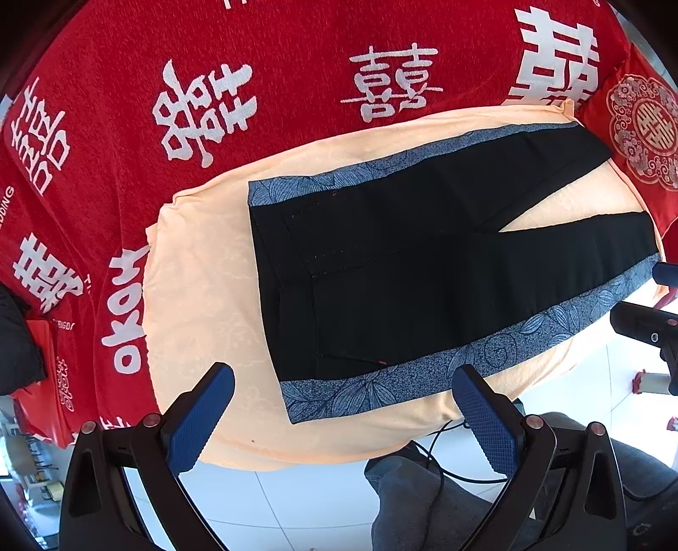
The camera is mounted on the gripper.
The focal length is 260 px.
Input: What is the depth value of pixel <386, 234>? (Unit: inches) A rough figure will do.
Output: 15
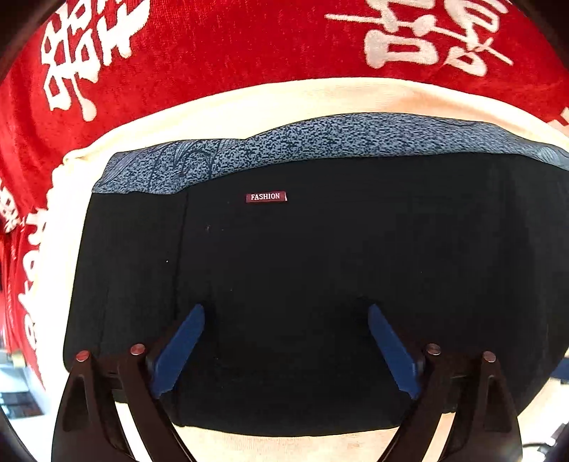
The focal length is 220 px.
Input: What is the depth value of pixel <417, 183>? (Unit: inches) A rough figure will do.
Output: 5
